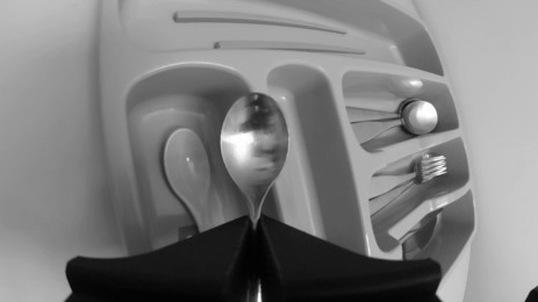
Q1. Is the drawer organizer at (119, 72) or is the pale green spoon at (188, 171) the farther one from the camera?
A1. The pale green spoon.

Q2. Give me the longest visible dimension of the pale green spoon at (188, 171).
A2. 1.6 in.

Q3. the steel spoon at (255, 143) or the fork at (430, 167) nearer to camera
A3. The steel spoon.

